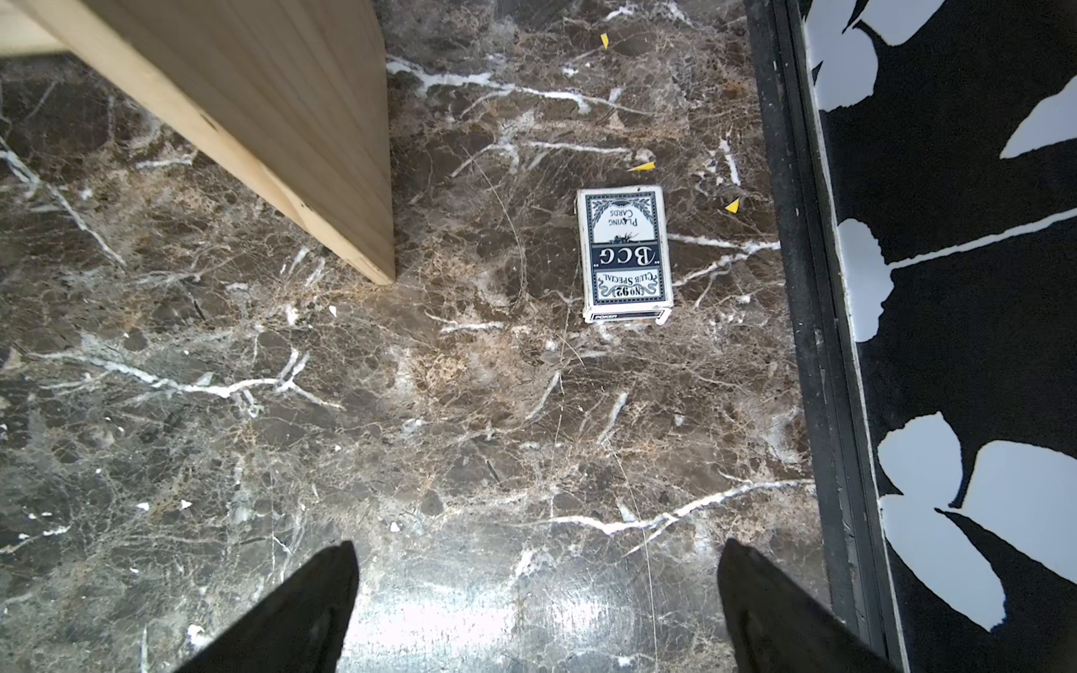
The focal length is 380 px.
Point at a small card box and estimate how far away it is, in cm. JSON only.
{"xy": [622, 213], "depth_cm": 28.7}
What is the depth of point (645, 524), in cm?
28.0
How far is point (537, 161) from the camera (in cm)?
31.1
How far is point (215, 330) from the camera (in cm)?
28.6
